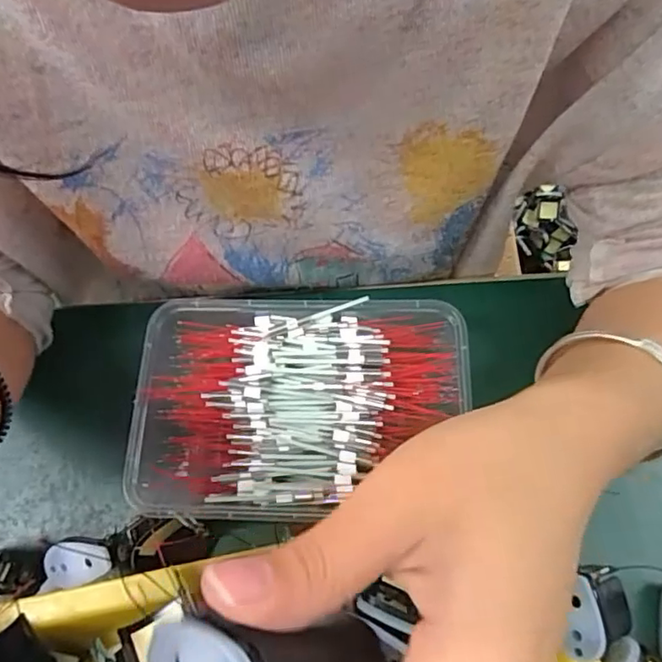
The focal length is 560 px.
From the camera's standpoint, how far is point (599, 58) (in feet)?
0.73

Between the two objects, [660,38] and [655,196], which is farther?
[655,196]

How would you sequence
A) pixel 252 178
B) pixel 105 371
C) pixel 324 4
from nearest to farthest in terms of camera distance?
pixel 324 4
pixel 252 178
pixel 105 371

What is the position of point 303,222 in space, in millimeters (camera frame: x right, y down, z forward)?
(-13, -53, 275)

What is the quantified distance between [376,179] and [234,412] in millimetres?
138

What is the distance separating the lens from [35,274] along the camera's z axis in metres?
0.30

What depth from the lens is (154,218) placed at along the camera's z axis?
0.893ft

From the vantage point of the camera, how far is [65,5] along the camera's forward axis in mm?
186

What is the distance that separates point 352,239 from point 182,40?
5.06 inches

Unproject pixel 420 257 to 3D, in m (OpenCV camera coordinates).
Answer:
(0.051, -0.042, 0.322)

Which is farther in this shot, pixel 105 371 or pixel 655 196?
pixel 105 371

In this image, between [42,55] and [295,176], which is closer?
[42,55]

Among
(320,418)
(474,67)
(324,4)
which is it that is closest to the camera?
(324,4)

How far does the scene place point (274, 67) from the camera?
0.686 feet

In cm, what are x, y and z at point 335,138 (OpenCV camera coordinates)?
(0.2, -8.5, 24.6)

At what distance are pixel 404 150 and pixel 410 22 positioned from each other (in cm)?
6.0

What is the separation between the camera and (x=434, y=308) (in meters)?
0.29

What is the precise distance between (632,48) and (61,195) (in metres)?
0.24

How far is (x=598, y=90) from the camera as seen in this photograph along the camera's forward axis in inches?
8.65

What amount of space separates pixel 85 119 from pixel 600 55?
205 mm

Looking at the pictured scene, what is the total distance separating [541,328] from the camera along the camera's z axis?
34.7cm

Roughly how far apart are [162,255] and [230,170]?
0.07 metres

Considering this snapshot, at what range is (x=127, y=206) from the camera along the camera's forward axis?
0.864ft
